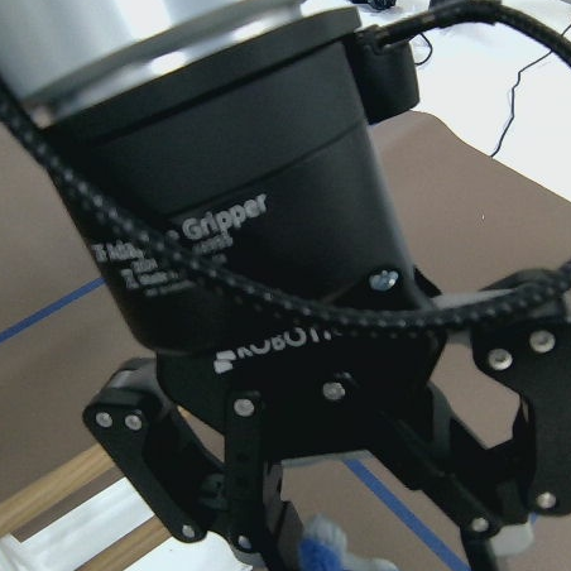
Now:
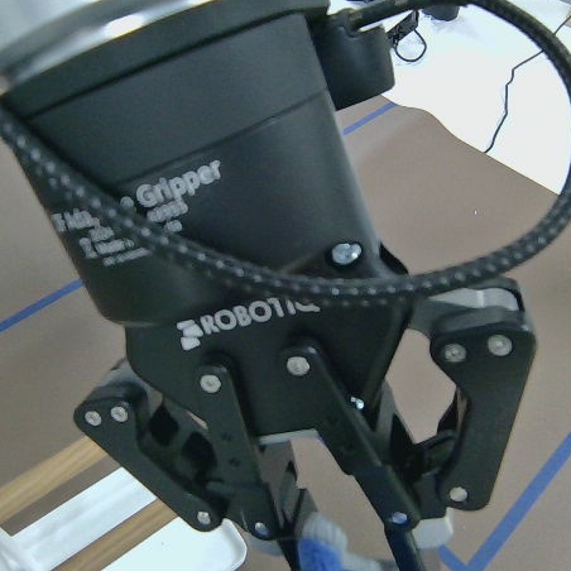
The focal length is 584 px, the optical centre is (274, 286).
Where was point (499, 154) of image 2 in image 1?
[505, 158]
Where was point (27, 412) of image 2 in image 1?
[36, 418]
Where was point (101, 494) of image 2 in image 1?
[110, 501]
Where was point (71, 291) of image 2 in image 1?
[79, 297]
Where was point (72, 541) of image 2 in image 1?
[81, 547]
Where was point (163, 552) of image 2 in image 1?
[172, 559]
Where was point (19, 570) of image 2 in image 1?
out of view
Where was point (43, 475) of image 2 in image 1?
[54, 484]
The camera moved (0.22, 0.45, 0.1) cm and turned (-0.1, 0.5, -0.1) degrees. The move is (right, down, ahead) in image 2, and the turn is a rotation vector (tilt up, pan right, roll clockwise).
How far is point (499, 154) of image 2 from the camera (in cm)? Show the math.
Same point in image 1: (505, 158)
Lens distortion: small
Without the rotation = (505, 158) rotated by (0.1, -0.5, 0.1) degrees = (499, 158)
Parallax in y = 158 − 154 = 4 px, too small to triangulate
Depth ≈ 86.3 cm
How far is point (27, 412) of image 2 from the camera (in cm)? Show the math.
Same point in image 1: (36, 418)
Lens distortion: small
Without the rotation = (36, 418) rotated by (0.1, -0.5, 0.1) degrees = (30, 417)
Parallax in y = 417 − 412 = 5 px, too small to triangulate
Depth ≈ 47.6 cm
